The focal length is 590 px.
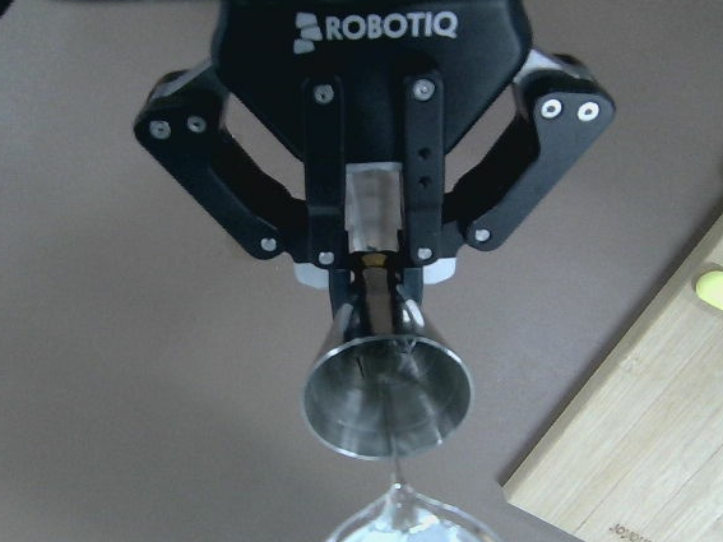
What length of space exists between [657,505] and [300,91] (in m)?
0.45

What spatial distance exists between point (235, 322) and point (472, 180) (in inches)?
11.11

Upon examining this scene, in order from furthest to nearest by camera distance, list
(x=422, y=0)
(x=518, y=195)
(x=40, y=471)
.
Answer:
(x=40, y=471)
(x=518, y=195)
(x=422, y=0)

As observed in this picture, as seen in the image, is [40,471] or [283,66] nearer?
[283,66]

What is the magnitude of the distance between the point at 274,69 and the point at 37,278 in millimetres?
346

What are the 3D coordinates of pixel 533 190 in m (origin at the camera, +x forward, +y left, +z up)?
(0.165, -0.048, 0.022)

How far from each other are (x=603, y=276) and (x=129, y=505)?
41.0cm

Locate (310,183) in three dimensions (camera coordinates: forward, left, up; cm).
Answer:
(16.1, 1.4, 2.4)

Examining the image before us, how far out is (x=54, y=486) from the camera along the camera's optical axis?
1.550 feet

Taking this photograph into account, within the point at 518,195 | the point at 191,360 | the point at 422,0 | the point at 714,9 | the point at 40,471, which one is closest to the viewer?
the point at 422,0

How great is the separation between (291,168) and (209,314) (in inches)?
4.79

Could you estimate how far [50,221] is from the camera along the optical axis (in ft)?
1.32

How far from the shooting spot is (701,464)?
44.2 centimetres

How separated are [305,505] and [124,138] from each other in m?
0.31

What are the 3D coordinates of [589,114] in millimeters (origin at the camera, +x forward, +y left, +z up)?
(150, -58, 40)

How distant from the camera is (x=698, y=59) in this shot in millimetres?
367

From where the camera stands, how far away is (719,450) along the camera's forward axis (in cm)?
43.8

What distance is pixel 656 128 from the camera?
1.248ft

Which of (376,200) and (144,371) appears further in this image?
(144,371)

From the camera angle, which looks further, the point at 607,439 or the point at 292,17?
the point at 607,439

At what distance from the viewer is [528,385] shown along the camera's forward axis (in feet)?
1.45

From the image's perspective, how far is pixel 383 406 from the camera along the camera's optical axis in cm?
17.8

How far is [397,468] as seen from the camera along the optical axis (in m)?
0.44
